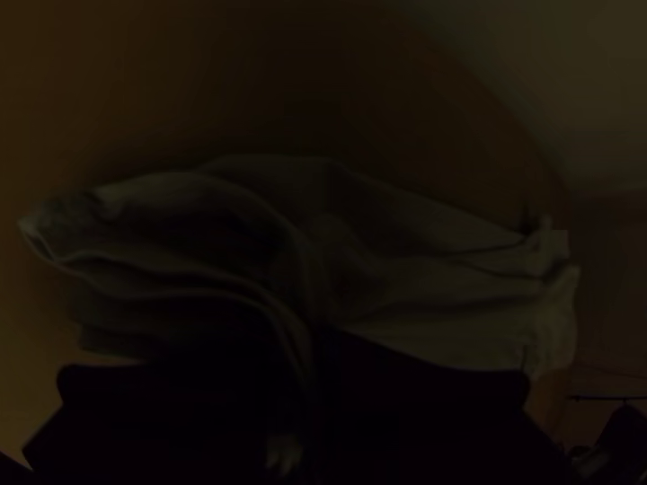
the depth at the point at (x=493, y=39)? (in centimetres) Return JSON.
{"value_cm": 28}
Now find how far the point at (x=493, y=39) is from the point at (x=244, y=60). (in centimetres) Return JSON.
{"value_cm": 33}
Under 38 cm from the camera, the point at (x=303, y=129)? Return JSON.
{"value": true}
